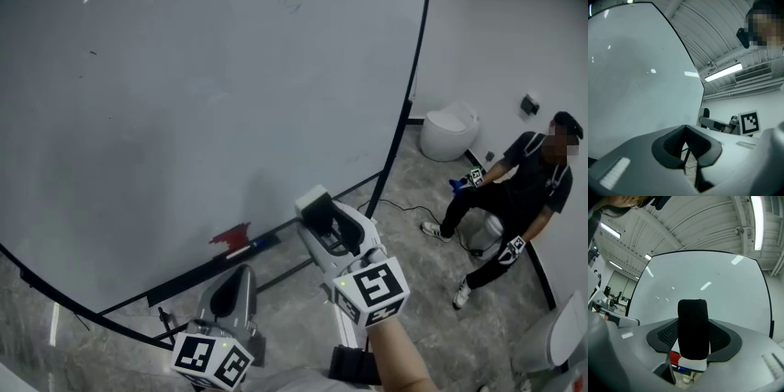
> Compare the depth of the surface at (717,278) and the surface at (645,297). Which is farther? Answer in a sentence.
The surface at (645,297) is the more distant one.
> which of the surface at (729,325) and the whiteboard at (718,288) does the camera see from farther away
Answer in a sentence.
The whiteboard at (718,288) lies farther out.
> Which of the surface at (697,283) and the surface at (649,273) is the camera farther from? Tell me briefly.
the surface at (649,273)
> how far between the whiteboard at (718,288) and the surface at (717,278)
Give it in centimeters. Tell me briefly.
approx 6.4 centimeters
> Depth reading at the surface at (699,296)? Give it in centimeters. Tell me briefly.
Approximately 30.1 centimeters.
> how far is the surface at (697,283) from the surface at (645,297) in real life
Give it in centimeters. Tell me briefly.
Roughly 38.8 centimeters.
